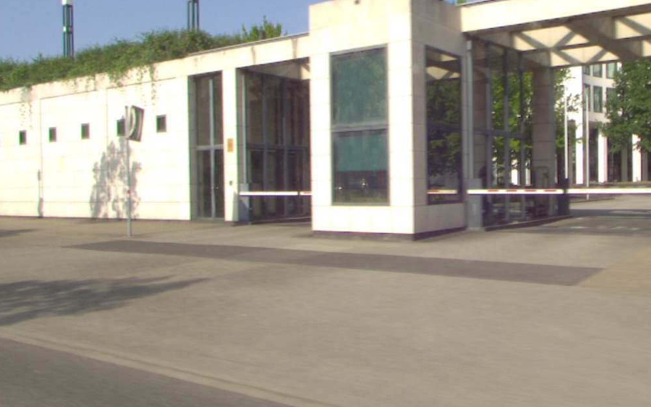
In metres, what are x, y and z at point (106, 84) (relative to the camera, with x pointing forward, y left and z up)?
(26.30, 8.27, 4.45)

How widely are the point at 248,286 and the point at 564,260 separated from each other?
5375 millimetres

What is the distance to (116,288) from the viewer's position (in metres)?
10.2

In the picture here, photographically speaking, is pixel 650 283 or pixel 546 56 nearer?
pixel 650 283

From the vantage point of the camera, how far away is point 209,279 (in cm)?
1068

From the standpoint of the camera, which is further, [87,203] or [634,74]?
[634,74]

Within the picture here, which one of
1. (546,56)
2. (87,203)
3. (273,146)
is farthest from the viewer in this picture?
(87,203)

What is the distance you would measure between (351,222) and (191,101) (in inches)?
396

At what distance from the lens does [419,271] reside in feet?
33.7

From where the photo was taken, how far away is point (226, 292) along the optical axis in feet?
31.2

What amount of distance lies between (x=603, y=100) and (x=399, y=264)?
202 ft

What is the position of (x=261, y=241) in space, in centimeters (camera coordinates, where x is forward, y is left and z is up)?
(1595, 149, -87)

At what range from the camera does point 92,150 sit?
27.1 meters

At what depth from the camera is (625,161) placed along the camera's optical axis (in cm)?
7318

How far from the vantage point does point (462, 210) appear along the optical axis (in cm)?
1601

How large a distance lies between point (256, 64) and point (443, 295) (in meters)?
14.2

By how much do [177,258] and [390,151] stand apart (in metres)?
5.07

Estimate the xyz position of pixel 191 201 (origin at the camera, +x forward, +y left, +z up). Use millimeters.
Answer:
(23296, 4538, 61)

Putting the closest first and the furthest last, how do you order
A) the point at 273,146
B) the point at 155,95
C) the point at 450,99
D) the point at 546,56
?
the point at 546,56 < the point at 273,146 < the point at 155,95 < the point at 450,99

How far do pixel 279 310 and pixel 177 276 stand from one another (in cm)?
356

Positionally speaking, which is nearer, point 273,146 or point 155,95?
point 273,146

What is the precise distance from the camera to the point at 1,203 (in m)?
31.9

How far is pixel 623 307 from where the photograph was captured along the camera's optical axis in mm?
7086
